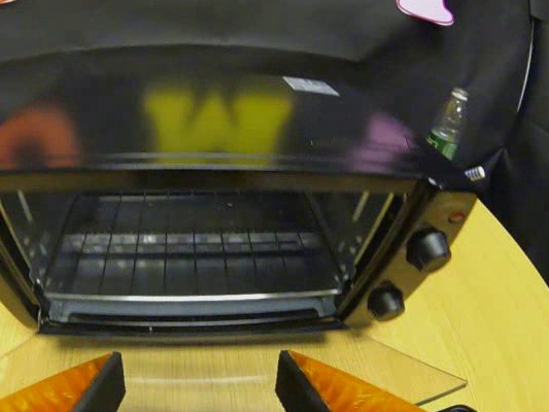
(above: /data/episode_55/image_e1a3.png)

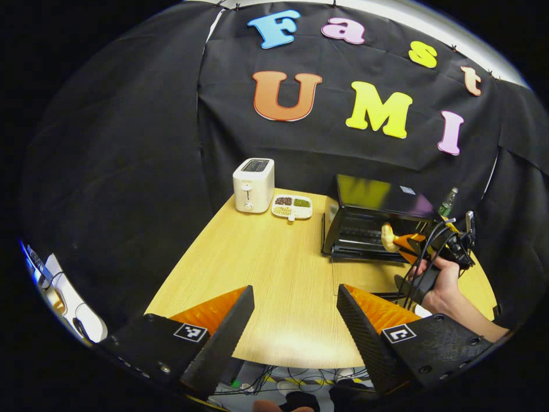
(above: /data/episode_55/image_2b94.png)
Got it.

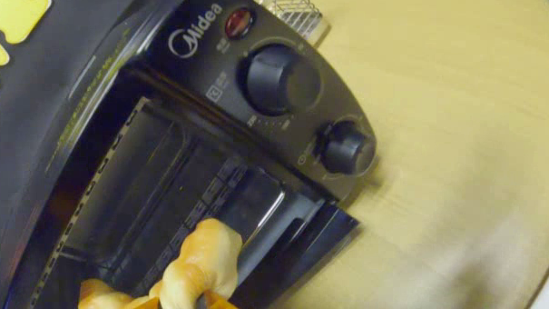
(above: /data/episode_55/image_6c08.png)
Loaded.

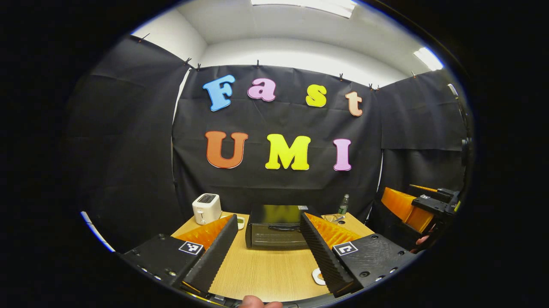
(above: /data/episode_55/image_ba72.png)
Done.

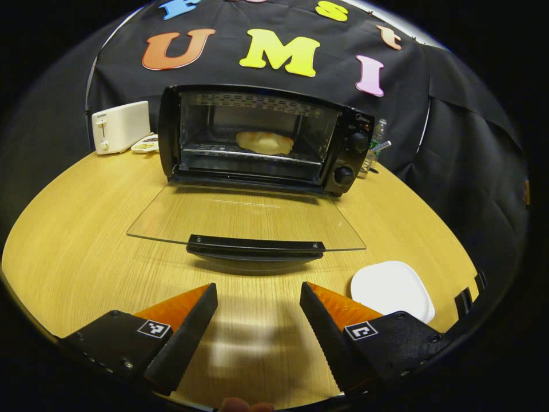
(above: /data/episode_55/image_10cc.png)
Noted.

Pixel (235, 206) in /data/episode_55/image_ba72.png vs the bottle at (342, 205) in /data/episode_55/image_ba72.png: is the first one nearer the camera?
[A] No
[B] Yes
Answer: A
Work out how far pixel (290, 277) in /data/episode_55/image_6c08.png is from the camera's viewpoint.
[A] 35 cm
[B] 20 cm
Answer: B
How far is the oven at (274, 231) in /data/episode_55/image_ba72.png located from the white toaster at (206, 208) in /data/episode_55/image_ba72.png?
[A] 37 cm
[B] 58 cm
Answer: A
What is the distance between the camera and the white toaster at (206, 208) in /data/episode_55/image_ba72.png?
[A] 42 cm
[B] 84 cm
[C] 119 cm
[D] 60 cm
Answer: D
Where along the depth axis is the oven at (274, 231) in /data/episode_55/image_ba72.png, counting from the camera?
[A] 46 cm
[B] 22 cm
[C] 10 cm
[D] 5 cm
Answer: A
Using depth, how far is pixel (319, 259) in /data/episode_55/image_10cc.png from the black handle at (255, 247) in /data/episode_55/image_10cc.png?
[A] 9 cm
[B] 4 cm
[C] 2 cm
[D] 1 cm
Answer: A
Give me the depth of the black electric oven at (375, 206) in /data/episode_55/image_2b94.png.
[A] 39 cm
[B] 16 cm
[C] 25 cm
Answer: A
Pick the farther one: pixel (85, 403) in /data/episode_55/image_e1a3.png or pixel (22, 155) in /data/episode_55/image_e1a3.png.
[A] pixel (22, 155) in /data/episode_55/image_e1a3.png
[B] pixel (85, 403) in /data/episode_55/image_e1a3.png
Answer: A
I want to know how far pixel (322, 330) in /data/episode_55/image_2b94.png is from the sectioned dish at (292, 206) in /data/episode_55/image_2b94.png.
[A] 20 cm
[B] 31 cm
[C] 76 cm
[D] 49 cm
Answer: D
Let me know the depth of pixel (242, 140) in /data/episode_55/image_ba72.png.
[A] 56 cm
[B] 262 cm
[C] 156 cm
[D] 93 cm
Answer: D
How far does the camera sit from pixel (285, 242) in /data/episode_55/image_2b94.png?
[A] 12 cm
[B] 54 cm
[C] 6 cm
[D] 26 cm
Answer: B
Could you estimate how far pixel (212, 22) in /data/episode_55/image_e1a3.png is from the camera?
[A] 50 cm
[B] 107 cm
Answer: A
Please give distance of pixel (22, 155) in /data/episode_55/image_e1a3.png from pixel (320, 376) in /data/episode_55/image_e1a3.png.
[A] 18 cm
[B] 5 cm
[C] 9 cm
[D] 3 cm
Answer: A
